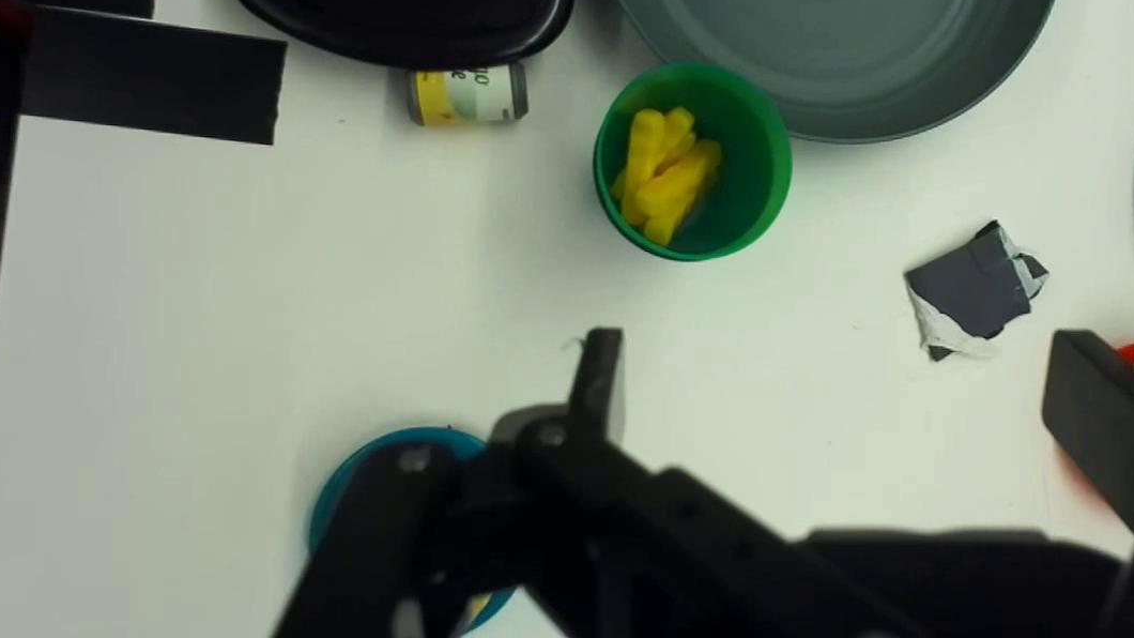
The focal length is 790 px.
<question>From the image, estimate how long the small can at (468, 95) really is. I need it in cm.</question>
<answer>5.2 centimetres</answer>
<question>Can I get the width of the small can at (468, 95), in cm?</question>
<answer>2.5 centimetres</answer>
